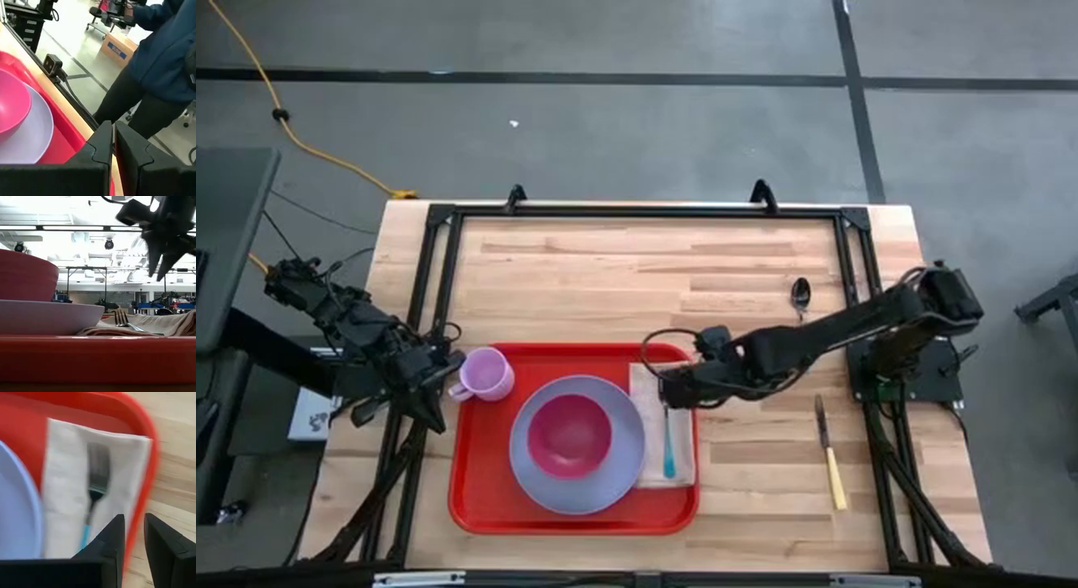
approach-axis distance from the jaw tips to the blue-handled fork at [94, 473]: 10.0 cm
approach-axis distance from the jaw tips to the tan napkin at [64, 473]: 11.2 cm
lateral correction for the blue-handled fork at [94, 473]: Left 3.6 cm
